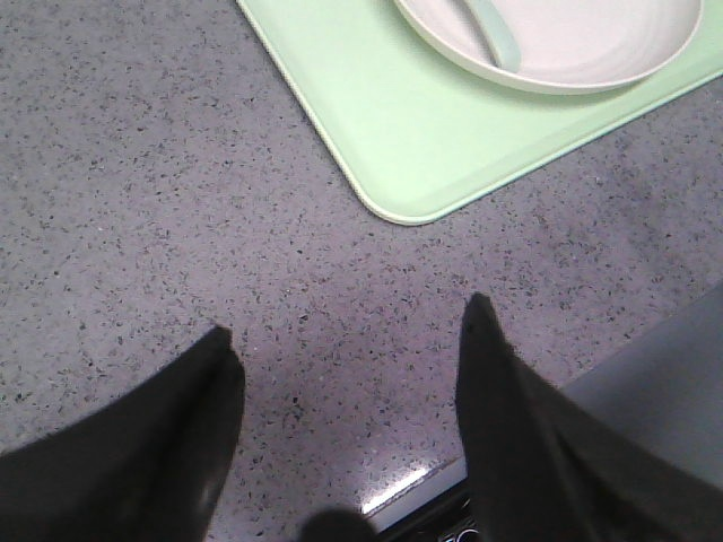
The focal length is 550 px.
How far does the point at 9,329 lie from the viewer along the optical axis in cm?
27.2

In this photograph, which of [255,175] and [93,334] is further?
[255,175]

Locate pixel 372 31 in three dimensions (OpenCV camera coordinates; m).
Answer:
(0.006, -0.143, 0.370)

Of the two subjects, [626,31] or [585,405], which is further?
[626,31]

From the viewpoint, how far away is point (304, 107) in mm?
332

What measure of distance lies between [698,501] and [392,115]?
0.30 metres

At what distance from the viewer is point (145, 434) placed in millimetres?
76

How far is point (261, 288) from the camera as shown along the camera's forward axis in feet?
0.97

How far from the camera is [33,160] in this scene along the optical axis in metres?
0.31

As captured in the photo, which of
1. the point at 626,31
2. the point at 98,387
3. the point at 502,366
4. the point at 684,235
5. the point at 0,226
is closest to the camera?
the point at 502,366

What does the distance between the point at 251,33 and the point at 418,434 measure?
0.872 feet

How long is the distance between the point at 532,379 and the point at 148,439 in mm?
61

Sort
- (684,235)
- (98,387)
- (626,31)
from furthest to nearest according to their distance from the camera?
(626,31) → (684,235) → (98,387)

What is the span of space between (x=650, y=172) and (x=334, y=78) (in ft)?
0.68

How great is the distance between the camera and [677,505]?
64 millimetres

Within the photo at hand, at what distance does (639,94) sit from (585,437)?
35.5cm

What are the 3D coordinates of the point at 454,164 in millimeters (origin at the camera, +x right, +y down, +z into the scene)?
(56, -49, 335)

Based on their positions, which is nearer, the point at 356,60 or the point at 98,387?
the point at 98,387

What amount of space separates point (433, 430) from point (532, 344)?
7.2 cm

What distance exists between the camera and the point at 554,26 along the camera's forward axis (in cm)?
38.8

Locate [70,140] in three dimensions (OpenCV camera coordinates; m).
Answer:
(-0.165, -0.060, 0.316)

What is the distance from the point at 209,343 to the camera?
0.10m

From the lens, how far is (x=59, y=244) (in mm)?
292
